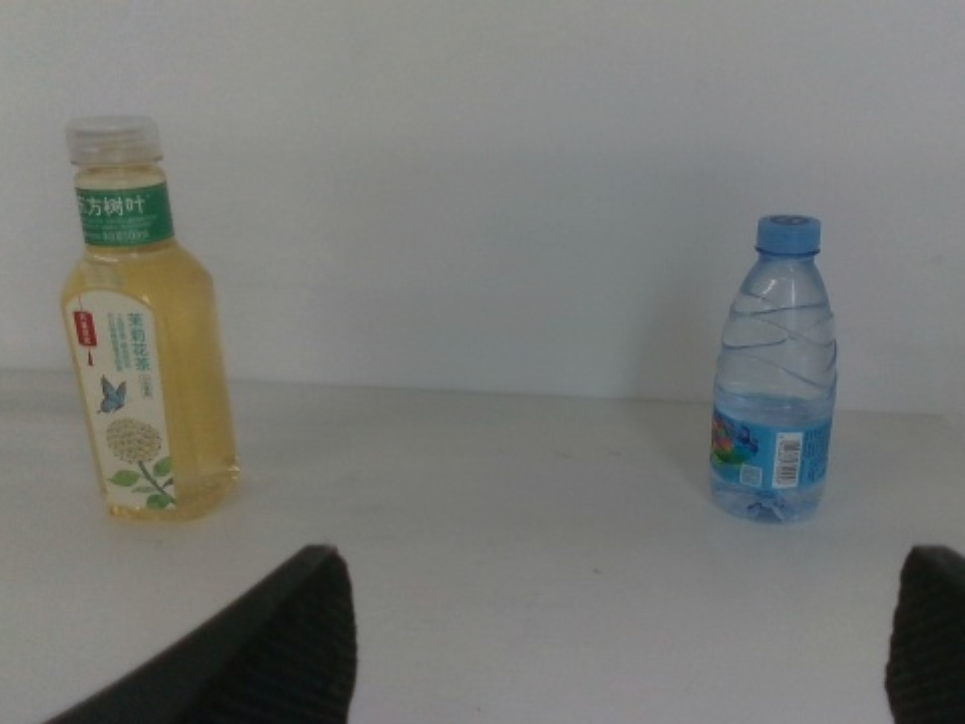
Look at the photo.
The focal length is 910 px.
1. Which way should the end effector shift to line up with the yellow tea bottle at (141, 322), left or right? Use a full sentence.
Aligning the TCP with the yellow tea bottle at (141, 322) requires a shift to the left.
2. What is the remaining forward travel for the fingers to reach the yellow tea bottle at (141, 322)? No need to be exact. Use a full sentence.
Measured along the approach axis, the fingertips are short of the yellow tea bottle at (141, 322) by 0.32 m.
